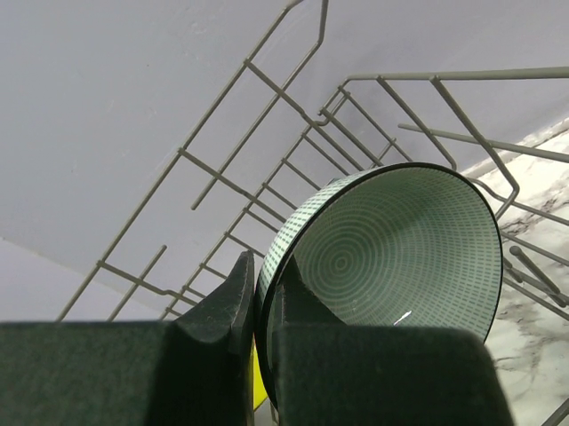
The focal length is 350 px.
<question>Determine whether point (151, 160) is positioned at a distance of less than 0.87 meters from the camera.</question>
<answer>yes</answer>
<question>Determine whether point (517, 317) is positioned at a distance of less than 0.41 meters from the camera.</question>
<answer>yes</answer>
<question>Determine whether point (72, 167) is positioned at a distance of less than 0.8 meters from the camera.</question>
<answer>yes</answer>
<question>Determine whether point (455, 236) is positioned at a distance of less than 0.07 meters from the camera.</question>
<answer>no</answer>
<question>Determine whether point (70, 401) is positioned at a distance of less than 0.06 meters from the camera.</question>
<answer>yes</answer>
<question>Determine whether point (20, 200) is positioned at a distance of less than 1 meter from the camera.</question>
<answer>yes</answer>
